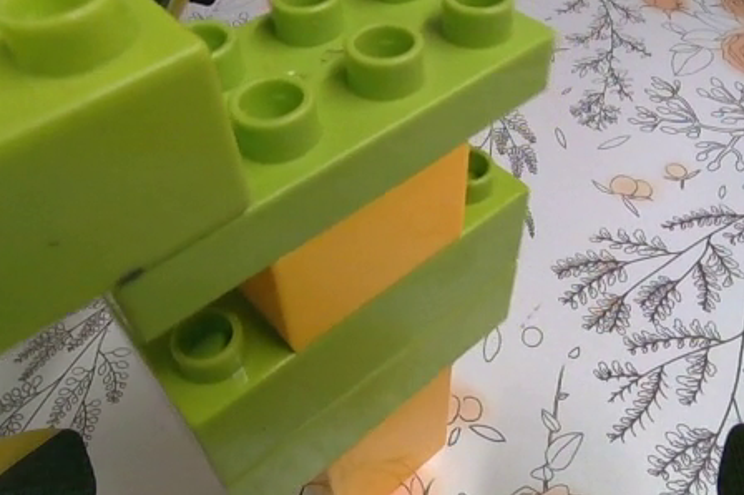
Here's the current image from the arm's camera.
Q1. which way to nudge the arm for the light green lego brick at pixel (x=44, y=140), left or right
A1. I'd say left.

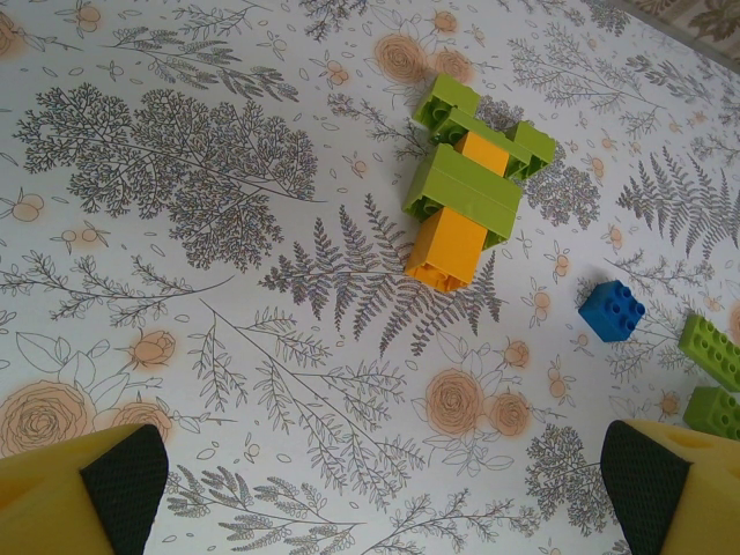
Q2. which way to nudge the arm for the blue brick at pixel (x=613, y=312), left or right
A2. I'd say right.

